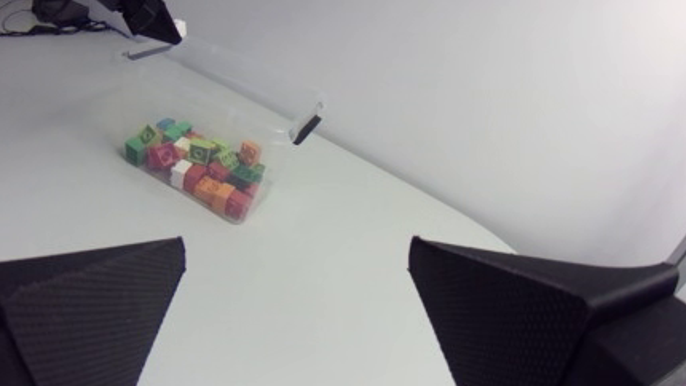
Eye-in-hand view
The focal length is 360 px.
The actual distance between point (227, 318) and point (107, 342) is close to 13.9 inches.
From where the picture was taken, point (227, 318) is about 15.1 inches away.
For point (480, 346) versus point (272, 86), the deeper object is point (272, 86).
The camera sees point (107, 342) at a depth of 2.3 inches.
A string stretched from point (181, 228) to point (361, 354) would measure 11.2 inches.
The estimated distance from point (56, 104) to point (272, 86) is 17.1 inches.
The camera sees point (361, 354) at a depth of 16.4 inches.
